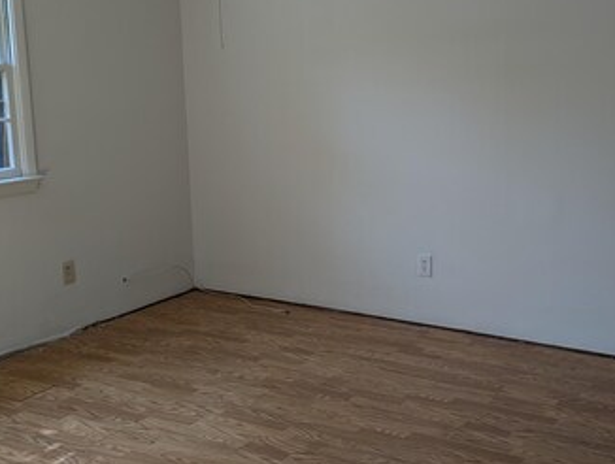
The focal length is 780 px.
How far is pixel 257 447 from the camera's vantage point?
3.04m

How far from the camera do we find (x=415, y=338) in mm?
4137

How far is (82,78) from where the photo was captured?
14.1 feet

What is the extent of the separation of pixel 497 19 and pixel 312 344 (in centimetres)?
190

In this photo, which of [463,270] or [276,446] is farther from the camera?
[463,270]

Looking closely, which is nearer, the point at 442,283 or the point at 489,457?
the point at 489,457

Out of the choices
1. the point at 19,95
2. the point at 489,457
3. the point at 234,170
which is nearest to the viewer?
the point at 489,457

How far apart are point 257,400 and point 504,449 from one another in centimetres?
109

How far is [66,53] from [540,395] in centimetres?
295

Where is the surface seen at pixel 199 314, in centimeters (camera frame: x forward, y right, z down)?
(469, -63, 48)

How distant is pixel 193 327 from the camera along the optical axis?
4.47m

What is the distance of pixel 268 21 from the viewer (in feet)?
14.8

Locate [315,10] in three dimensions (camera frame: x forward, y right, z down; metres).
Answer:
(4.33, 0.05, -1.25)

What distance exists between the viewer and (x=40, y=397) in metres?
3.60

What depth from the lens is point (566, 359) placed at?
3773 mm

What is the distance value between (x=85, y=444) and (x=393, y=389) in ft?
4.27

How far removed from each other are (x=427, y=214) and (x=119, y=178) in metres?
1.80

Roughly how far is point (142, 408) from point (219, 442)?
1.65ft

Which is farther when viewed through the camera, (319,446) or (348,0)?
(348,0)

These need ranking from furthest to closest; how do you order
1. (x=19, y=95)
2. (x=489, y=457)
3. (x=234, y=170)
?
(x=234, y=170) > (x=19, y=95) > (x=489, y=457)

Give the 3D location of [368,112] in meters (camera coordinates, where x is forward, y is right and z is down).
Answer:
(4.27, 0.34, -0.66)

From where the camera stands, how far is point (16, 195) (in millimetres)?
4050

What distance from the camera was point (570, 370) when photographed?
363cm
